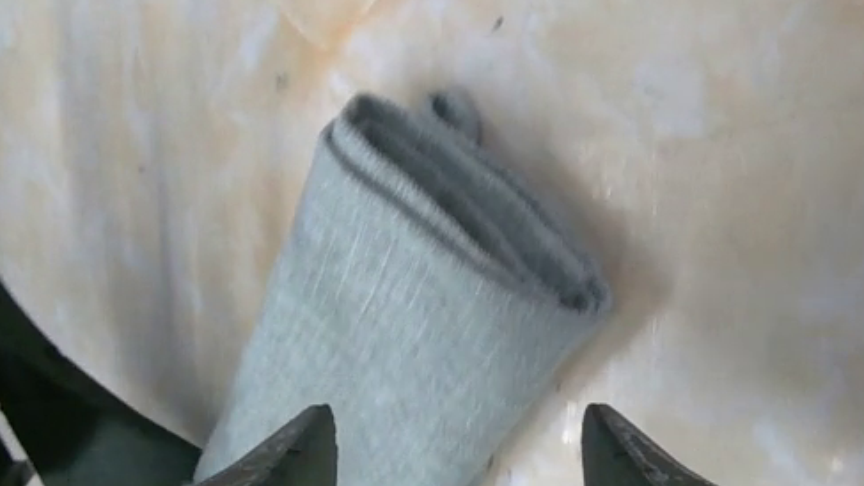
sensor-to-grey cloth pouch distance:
17.1 cm
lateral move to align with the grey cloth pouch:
left by 0.5 cm
